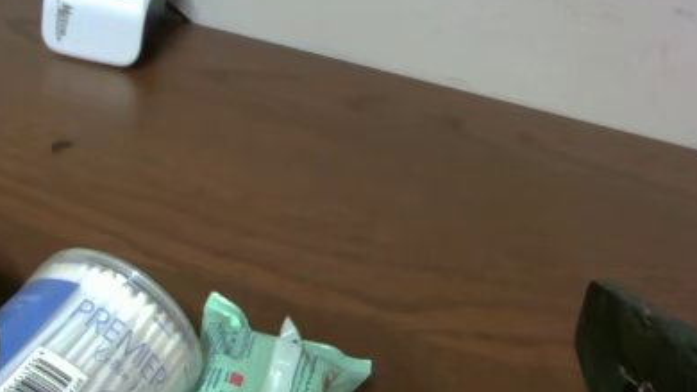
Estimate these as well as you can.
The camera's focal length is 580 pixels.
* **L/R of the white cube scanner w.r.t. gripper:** left
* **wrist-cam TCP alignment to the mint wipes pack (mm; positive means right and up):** [0, -124]
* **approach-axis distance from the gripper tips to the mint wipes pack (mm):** 102
